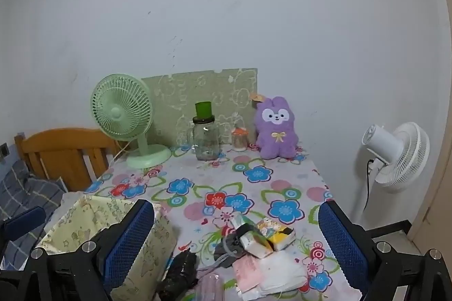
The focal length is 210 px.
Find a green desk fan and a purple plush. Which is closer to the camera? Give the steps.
Green desk fan: at (122, 110), depth ≈ 54.3 cm
Purple plush: at (274, 118), depth ≈ 68.2 cm
Depths: 54.3 < 68.2
Answer: green desk fan
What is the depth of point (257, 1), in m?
0.622
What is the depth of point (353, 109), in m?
0.757
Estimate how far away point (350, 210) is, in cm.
94.8
